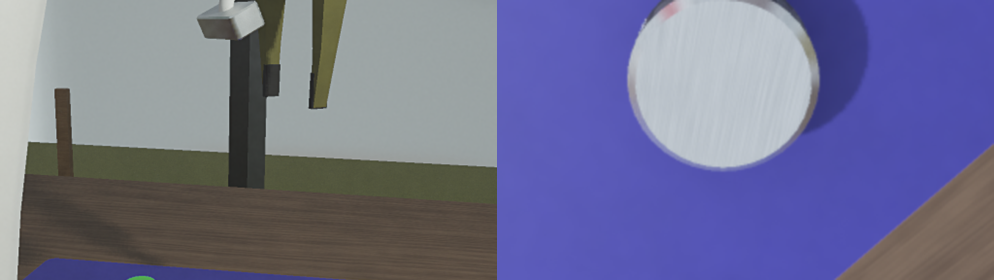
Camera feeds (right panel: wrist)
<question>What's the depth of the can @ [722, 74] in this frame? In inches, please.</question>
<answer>12.3 in</answer>
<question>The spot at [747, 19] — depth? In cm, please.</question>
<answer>30.3 cm</answer>
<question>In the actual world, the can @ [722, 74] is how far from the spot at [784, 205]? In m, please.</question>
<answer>0.097 m</answer>
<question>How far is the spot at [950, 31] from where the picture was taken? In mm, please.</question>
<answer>344 mm</answer>
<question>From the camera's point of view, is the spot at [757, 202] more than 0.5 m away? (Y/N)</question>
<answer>N</answer>
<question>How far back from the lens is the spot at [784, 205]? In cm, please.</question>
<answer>37.9 cm</answer>
